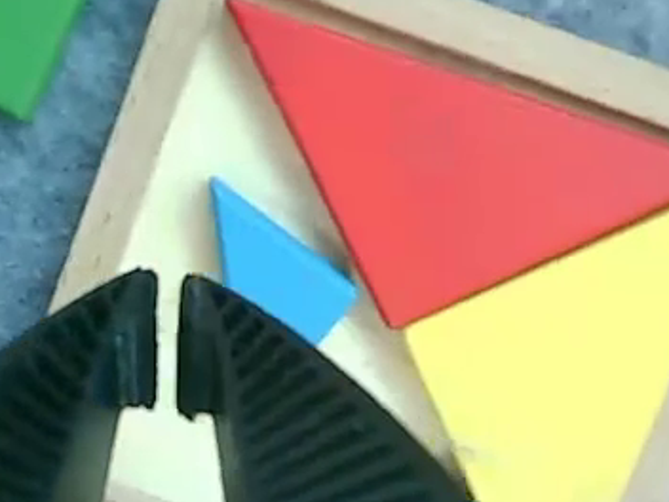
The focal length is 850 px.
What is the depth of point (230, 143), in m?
0.16
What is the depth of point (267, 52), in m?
0.15
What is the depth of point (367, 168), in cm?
15.3
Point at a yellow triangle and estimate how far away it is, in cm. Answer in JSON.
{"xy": [548, 371], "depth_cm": 15.4}
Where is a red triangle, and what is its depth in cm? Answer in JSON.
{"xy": [460, 181], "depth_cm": 15.3}
